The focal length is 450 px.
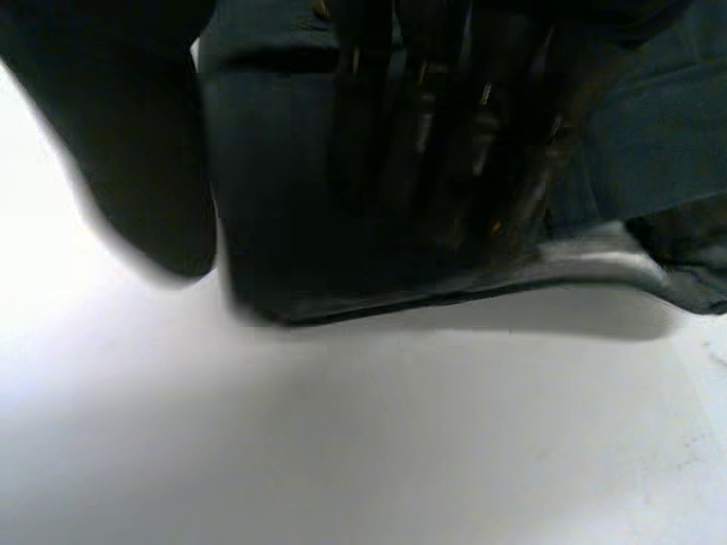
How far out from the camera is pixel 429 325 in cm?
18.6

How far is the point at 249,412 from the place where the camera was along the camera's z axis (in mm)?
152

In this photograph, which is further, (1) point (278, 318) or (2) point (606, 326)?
(2) point (606, 326)

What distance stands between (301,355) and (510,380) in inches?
3.47

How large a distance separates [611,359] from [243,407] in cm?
16.6

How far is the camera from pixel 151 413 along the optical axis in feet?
0.471

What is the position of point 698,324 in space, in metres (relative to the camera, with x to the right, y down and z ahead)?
(0.180, 0.029, 0.235)

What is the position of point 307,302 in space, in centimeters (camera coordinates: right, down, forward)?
(-2.0, 1.3, 17.1)

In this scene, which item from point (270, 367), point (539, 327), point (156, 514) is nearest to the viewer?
point (156, 514)

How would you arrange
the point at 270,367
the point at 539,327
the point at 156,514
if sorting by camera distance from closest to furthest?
the point at 156,514 < the point at 270,367 < the point at 539,327

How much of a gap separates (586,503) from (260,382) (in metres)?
0.136

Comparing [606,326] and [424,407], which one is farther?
[606,326]

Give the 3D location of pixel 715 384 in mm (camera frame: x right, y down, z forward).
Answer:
(178, 58, 222)

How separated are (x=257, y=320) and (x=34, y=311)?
0.237 feet

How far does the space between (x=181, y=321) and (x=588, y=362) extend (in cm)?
17.5

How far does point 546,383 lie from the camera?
191 mm

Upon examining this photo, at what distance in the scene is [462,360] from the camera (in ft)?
0.603

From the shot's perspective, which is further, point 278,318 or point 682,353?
point 682,353

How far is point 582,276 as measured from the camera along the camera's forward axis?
223 millimetres

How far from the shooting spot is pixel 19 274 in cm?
14.9

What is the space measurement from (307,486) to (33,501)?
7.9cm

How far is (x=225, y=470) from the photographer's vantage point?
143 millimetres

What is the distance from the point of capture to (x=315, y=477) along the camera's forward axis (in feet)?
0.494
